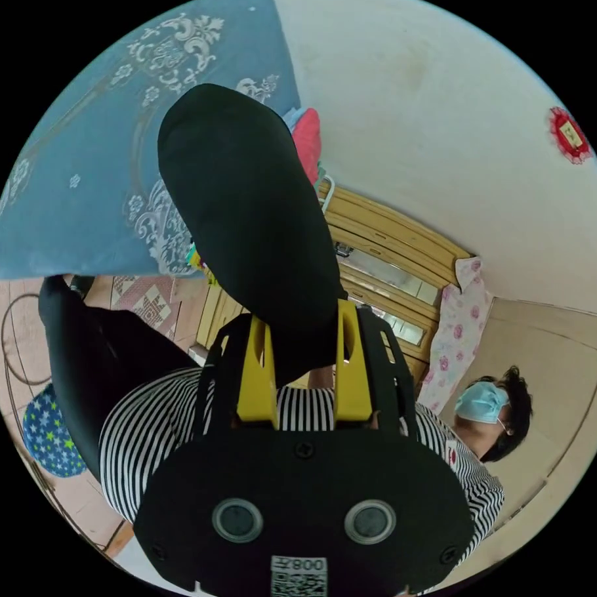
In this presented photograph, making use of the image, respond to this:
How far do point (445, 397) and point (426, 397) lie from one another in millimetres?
289

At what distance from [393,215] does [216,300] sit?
1969 mm

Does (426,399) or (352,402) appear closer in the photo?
(352,402)

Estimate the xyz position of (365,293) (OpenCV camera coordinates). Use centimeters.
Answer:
(63.8, -5.3, 170.1)

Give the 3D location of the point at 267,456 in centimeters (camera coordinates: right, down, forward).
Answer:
(-1.0, 4.7, 4.2)

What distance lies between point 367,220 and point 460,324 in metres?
1.417

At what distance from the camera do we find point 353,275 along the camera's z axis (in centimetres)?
171.2

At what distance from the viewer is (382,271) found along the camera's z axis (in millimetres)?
1651

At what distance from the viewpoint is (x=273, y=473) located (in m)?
0.037

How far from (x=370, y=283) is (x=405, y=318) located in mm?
500

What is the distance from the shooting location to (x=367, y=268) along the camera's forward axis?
1682 mm

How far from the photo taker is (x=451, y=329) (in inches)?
57.28

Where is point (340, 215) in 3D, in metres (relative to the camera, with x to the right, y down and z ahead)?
(0.386, -0.773, 1.593)

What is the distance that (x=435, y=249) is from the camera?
1.456 meters

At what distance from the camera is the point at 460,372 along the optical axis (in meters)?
1.389

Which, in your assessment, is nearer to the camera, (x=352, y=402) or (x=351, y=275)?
(x=352, y=402)

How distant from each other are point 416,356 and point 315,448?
6.834 ft

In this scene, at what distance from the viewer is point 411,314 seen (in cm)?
161.7

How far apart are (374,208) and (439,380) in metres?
1.811

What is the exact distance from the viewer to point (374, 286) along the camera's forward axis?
1677 mm
